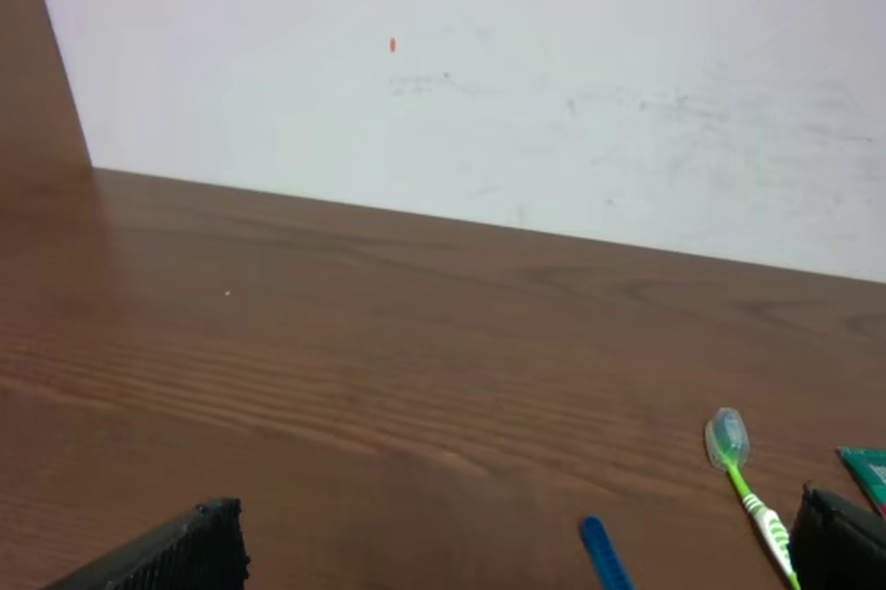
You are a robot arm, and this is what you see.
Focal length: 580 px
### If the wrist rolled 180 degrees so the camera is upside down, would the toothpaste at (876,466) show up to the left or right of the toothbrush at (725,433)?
left

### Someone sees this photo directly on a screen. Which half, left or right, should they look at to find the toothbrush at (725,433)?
right

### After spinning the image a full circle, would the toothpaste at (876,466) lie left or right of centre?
right

